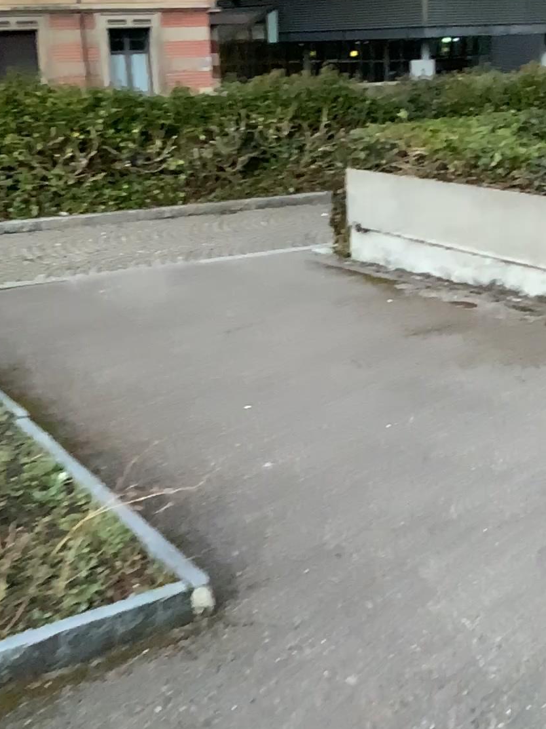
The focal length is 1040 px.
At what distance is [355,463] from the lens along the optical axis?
146 inches

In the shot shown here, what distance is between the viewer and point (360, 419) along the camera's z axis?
4152mm

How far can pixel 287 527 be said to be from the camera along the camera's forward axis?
128 inches

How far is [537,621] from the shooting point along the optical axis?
2.61m

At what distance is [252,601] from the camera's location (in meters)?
2.80

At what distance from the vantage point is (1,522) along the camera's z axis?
3.25 m

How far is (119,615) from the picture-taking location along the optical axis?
2594 millimetres

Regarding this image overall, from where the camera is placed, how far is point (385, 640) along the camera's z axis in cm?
257

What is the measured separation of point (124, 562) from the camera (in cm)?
298
